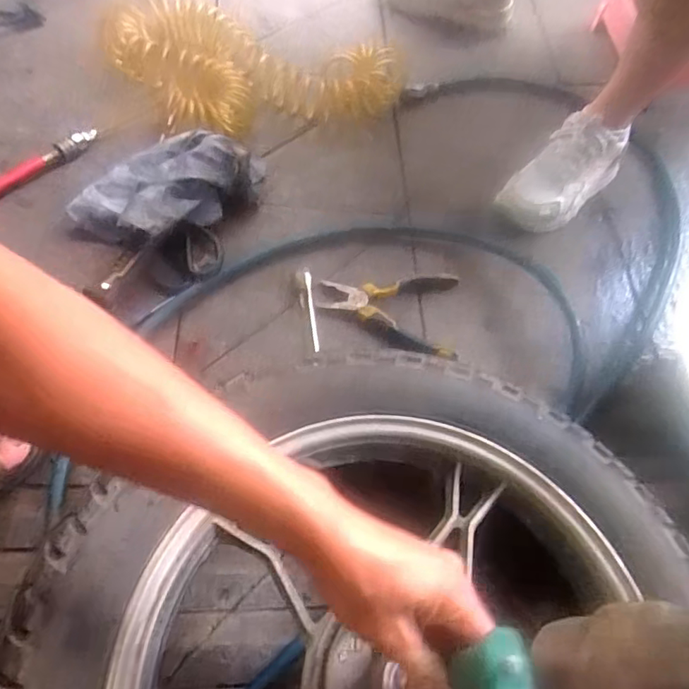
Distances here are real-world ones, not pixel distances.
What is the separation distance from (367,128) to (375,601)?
2.388 ft

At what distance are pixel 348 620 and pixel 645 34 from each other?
2.335 feet

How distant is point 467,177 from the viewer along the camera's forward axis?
3.316 feet

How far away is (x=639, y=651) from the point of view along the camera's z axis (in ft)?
0.604

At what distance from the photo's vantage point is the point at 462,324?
28.19 inches

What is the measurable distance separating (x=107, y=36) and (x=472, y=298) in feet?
2.223

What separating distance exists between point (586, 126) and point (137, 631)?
76.6 cm

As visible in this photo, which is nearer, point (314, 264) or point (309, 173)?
point (314, 264)

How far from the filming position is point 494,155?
3.285 feet

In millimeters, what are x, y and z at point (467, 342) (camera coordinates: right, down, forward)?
(152, -2, 700)

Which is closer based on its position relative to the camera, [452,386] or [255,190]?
[452,386]

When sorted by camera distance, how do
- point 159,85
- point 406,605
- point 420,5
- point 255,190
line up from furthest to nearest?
point 420,5
point 159,85
point 255,190
point 406,605

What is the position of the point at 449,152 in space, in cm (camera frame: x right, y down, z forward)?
(18.5, -33.9, 100.1)

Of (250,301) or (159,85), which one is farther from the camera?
(159,85)

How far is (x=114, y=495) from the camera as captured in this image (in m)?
0.419

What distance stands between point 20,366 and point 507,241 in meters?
0.652

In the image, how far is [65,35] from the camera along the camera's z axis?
87.7 cm

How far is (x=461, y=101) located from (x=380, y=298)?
1.541 ft

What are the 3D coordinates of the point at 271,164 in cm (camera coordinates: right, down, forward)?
(-11.1, -27.4, 86.0)

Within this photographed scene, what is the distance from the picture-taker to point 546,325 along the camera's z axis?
698 millimetres

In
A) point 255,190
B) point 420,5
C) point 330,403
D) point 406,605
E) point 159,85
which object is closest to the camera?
point 406,605

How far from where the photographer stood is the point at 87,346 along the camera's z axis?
292mm

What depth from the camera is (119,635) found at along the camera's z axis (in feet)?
1.268
